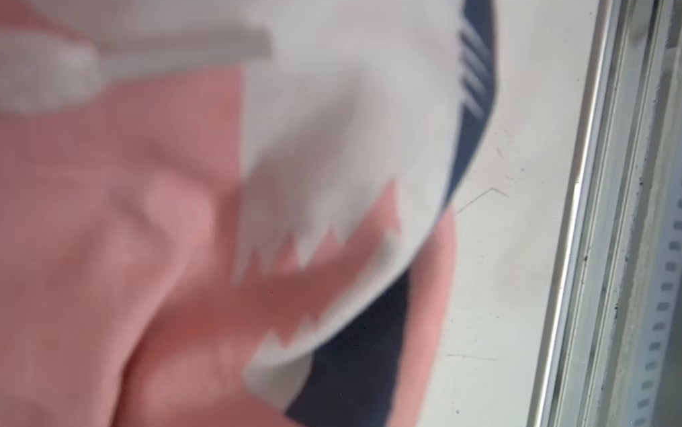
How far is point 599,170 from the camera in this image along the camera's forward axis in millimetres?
242

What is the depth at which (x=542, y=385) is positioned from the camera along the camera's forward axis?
231mm

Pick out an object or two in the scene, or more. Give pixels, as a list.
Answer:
- shorts [26, 269]

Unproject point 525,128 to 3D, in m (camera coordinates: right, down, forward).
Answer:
(0.069, -0.029, 0.201)

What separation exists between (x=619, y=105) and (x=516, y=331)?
0.113 meters

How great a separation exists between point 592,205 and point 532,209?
0.049m

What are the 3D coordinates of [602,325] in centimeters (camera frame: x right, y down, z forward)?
(13.1, 5.6, 26.0)

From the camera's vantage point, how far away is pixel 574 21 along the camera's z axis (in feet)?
0.711

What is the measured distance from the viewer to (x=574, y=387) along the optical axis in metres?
0.248

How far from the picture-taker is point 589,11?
223 mm

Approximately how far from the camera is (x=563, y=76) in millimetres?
215

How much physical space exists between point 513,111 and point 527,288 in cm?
7.1

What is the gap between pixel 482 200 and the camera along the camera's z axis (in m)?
0.187

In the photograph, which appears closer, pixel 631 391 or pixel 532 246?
pixel 532 246

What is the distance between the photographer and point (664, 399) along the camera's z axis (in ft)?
1.055

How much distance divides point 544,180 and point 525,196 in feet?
0.047

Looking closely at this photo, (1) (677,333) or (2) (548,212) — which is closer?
(2) (548,212)
